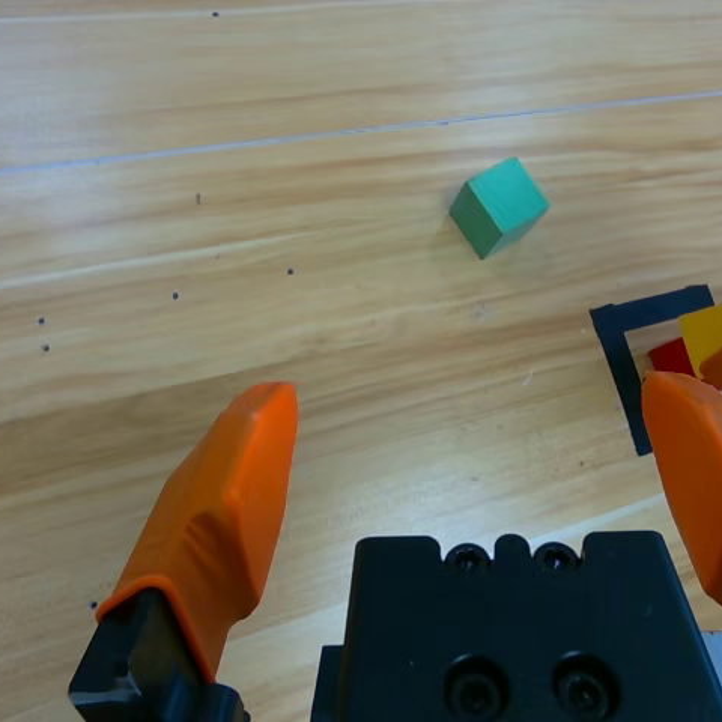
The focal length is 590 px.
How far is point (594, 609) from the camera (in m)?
0.071
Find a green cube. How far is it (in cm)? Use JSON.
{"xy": [498, 206], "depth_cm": 35.9}
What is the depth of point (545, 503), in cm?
36.5
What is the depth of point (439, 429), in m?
0.359
